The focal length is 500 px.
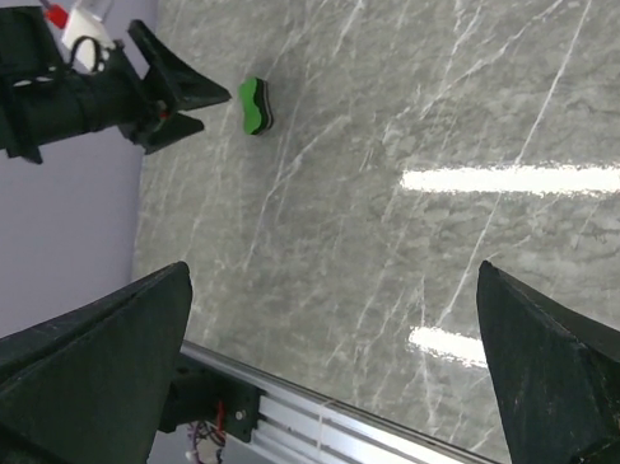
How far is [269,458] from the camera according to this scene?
617 mm

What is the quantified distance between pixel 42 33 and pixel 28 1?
1.378 feet

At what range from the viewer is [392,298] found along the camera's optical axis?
50.0 centimetres

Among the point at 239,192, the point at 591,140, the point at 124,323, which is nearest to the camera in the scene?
the point at 124,323

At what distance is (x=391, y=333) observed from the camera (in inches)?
19.66

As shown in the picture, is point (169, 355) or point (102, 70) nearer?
point (169, 355)

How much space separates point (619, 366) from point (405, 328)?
0.426 metres

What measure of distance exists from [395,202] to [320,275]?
12.8 centimetres

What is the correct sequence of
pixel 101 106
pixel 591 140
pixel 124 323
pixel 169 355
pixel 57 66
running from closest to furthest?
pixel 124 323 < pixel 169 355 < pixel 591 140 < pixel 57 66 < pixel 101 106

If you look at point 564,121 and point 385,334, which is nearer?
point 564,121

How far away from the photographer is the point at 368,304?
521mm

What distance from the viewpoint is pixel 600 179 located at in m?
0.366

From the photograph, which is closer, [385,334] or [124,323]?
[124,323]

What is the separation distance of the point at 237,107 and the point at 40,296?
44.5 cm

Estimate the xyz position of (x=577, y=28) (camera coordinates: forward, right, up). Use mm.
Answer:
(381, 216, 165)

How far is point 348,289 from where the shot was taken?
1.778 ft

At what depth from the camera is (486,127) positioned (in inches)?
17.13

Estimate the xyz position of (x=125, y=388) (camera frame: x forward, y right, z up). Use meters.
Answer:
(0.111, -0.039, -0.034)

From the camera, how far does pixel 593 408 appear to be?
0.245 feet

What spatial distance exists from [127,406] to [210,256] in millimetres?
619

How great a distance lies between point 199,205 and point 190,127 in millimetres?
201

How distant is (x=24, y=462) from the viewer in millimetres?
80

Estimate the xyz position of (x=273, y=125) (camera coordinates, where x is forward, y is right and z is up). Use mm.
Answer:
(642, -47, 137)
